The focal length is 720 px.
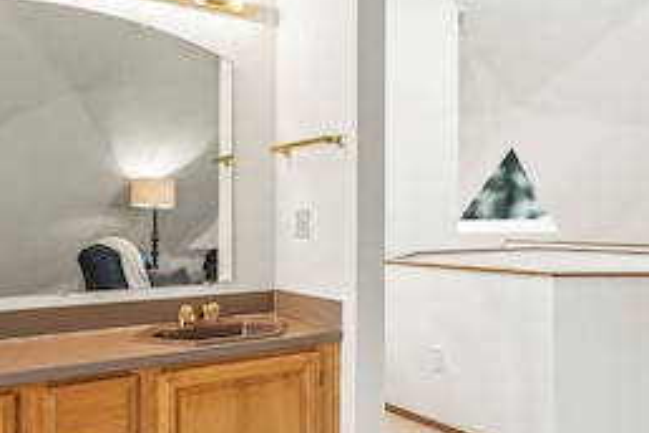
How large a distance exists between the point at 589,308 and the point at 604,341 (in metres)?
0.17

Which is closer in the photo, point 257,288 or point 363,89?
point 363,89

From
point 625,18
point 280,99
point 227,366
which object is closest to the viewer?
point 227,366

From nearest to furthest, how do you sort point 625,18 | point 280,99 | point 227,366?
point 227,366 < point 280,99 < point 625,18

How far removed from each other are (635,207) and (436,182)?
2.07 metres

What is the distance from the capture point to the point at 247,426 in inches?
99.3

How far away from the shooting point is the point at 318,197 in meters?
2.84

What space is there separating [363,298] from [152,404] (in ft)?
2.51

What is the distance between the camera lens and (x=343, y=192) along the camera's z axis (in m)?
2.68

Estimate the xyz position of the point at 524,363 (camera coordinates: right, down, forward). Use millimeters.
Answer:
(1014, 735, 3499)

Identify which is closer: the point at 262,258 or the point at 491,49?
the point at 262,258

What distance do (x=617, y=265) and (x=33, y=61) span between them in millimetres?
4240

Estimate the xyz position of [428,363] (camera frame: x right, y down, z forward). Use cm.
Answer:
(63, 85, 417)

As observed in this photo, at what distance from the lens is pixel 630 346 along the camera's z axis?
10.6ft

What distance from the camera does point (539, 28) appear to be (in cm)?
605

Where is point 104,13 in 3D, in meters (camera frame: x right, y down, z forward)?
(-0.77, -0.75, 2.82)

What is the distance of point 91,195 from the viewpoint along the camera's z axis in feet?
9.21

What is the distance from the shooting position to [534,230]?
279 inches

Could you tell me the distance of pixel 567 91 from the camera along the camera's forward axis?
6356 mm

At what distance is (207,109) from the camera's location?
119 inches

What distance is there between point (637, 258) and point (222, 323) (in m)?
4.30

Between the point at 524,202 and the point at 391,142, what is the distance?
2.24 meters
